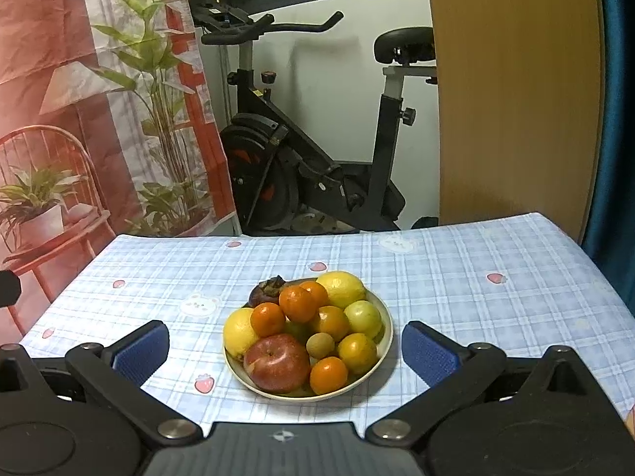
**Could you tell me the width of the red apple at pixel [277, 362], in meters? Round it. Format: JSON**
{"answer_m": 0.06}

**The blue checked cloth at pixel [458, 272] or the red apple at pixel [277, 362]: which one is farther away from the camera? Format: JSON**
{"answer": "blue checked cloth"}

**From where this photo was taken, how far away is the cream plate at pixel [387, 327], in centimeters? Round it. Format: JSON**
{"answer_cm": 39}

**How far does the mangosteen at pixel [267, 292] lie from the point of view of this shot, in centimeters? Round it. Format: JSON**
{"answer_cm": 43}

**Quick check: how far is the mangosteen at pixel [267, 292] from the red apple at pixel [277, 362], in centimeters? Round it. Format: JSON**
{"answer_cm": 11}

